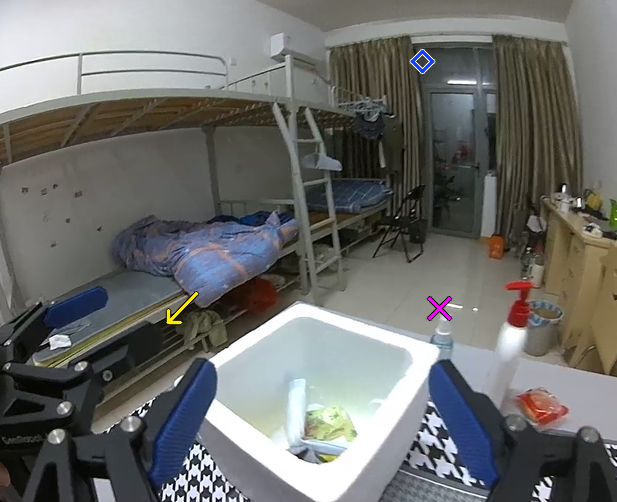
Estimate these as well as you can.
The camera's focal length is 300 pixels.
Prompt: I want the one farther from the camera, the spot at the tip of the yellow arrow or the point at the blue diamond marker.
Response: The point at the blue diamond marker

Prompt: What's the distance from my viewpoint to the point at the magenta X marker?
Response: About 1.97 m

